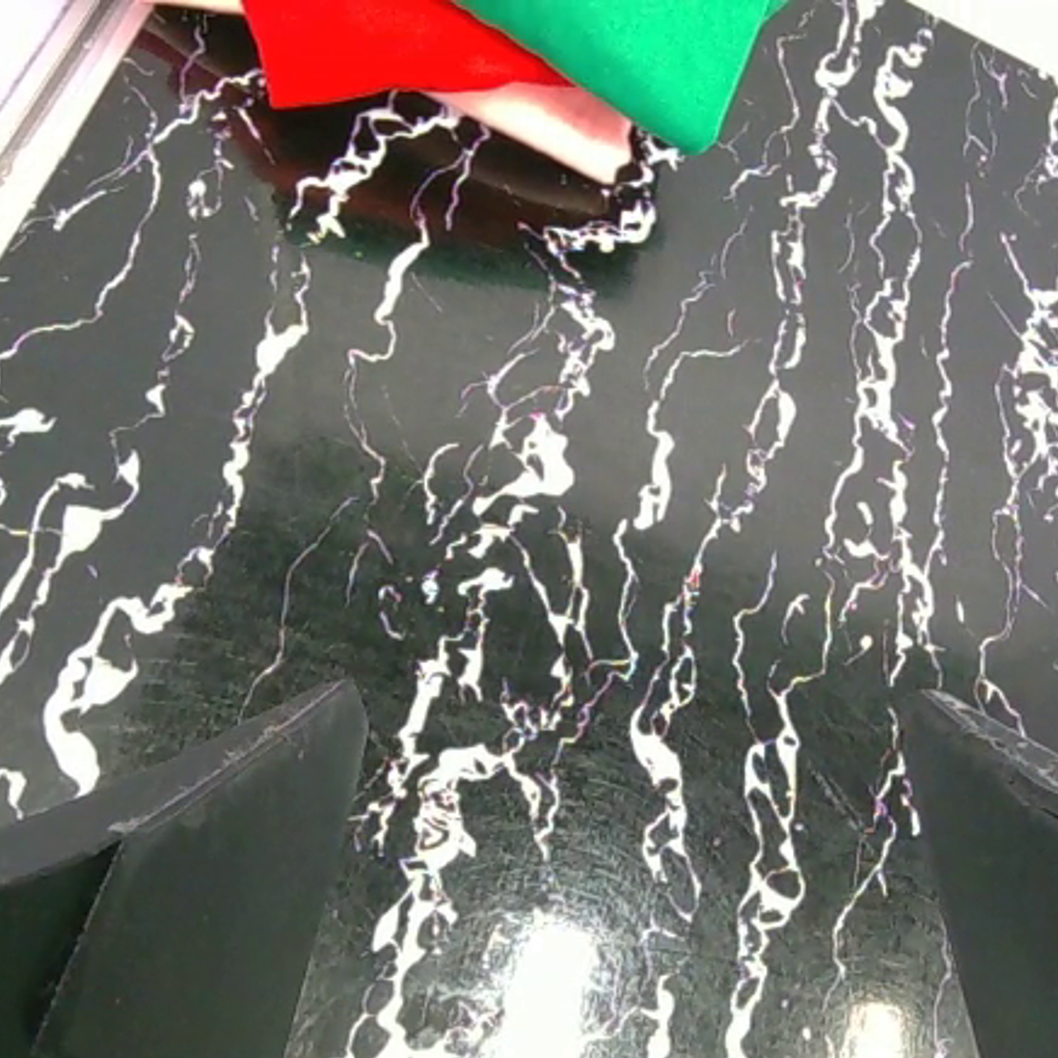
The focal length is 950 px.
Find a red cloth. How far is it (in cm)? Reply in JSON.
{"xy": [331, 49], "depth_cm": 40.7}
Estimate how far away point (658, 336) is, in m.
0.470
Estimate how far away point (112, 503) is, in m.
0.365
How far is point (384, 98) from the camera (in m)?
0.461
